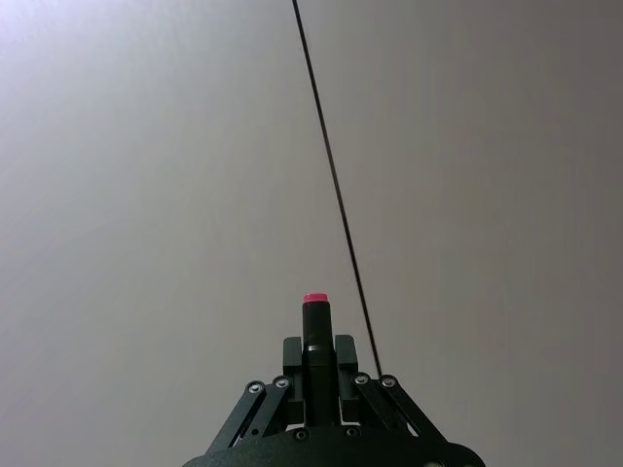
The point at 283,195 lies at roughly 36 centimetres from the camera.
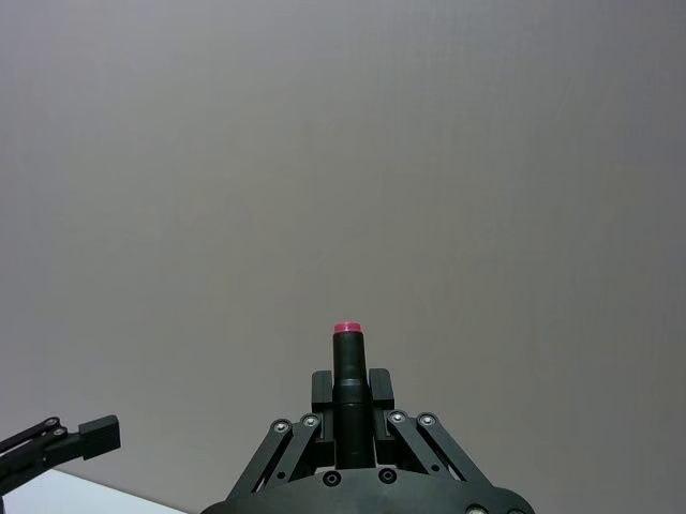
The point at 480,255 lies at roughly 31 centimetres from the camera.
